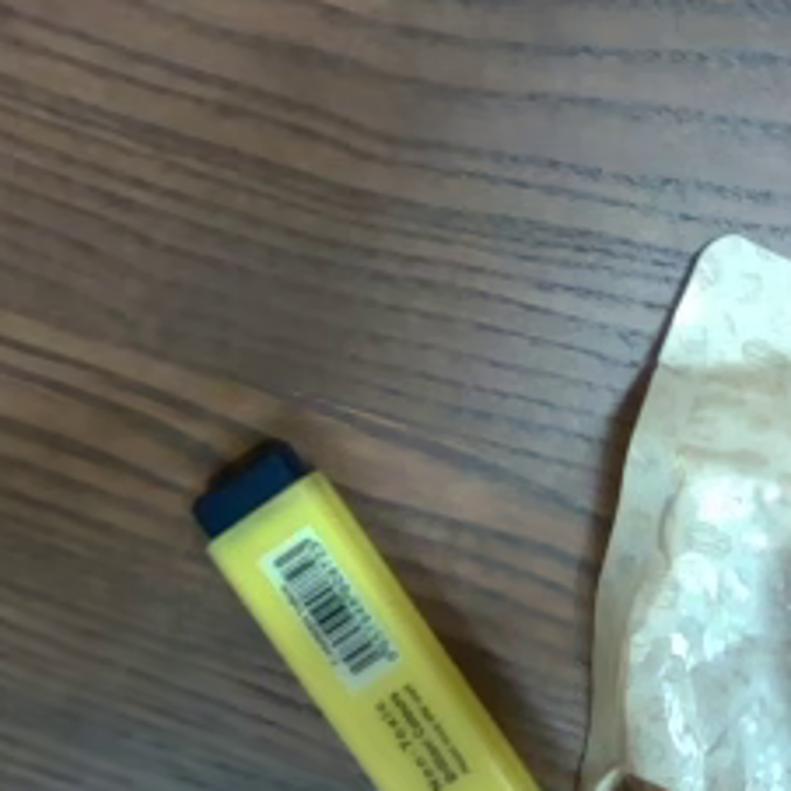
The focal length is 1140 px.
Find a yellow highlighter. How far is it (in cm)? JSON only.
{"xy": [295, 558], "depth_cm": 20.4}
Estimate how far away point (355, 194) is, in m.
0.21
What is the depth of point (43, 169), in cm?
20.5
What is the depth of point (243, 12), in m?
0.20
